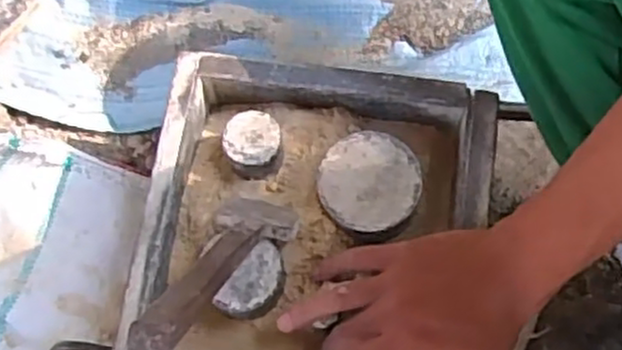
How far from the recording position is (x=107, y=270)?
0.638 m

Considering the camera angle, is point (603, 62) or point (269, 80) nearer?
point (603, 62)

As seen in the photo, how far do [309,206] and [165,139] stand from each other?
11.6 cm

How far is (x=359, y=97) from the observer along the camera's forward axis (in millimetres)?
550

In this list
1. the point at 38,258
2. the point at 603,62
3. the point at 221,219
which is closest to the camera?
the point at 603,62

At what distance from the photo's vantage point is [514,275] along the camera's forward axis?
454mm

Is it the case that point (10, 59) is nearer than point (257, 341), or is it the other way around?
point (257, 341)

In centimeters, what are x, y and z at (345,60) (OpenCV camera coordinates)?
(3.1, -10.5, 68.7)

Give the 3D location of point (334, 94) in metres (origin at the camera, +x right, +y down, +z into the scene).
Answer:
(0.018, -0.060, 0.551)

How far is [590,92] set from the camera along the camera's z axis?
46.0 cm

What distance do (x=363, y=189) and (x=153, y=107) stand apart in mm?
234

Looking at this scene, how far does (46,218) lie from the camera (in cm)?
65.5

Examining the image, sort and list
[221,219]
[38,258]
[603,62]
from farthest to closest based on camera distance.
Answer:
1. [38,258]
2. [221,219]
3. [603,62]

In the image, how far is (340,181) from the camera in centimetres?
53.1

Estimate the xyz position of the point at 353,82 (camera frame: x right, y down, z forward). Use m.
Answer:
(0.031, -0.067, 0.547)

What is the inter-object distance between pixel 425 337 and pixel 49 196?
0.373 metres

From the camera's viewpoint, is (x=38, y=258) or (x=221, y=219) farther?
(x=38, y=258)

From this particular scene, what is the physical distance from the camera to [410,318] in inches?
18.23

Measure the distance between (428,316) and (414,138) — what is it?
6.40 inches

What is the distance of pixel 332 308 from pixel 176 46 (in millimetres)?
312

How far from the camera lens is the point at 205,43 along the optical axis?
683 millimetres

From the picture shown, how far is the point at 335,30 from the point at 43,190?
299mm

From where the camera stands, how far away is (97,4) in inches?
26.88
